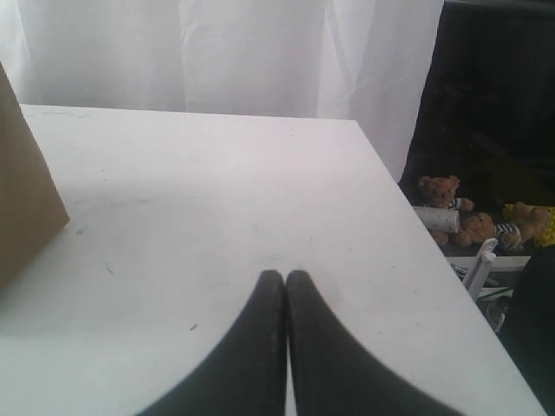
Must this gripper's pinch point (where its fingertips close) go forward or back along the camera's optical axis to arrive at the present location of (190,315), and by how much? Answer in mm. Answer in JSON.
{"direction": "forward", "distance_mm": 248}

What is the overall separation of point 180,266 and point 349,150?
13.94 inches

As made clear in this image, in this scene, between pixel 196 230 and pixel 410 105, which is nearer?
pixel 196 230

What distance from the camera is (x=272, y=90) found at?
31.32 inches

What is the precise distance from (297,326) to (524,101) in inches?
108.70

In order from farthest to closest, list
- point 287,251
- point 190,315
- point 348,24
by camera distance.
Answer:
point 348,24
point 287,251
point 190,315

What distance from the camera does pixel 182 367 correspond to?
32.6 centimetres

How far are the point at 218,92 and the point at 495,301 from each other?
1183mm

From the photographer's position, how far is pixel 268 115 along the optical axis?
821 millimetres

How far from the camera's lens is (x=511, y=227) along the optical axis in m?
1.710

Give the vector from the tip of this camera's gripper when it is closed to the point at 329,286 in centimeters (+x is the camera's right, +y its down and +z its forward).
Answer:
(4.9, 6.0, 29.4)

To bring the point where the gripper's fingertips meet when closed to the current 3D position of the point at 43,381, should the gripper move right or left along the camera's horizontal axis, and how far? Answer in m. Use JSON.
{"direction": "left", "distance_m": 0.167}

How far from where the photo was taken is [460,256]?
5.220 ft

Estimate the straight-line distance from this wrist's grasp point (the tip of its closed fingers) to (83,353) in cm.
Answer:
27.1

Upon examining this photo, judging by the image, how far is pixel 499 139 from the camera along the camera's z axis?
2.558 m

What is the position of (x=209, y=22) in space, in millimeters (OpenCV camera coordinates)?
(-114, -280, 722)

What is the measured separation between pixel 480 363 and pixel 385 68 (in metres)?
0.540

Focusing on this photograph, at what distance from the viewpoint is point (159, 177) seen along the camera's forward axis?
0.545 meters

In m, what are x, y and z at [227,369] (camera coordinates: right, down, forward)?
(-0.008, 0.030, 0.072)

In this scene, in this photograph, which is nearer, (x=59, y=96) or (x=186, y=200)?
(x=186, y=200)

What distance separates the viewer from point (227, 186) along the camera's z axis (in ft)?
1.781

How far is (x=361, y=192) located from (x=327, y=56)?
0.312m

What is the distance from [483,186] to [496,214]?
233mm

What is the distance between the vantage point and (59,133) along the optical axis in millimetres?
615

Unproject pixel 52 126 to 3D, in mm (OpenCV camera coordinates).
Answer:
(-328, -93, 630)

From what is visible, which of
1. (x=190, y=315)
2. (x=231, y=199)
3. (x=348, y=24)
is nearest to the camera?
(x=190, y=315)

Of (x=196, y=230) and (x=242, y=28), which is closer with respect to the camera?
(x=196, y=230)
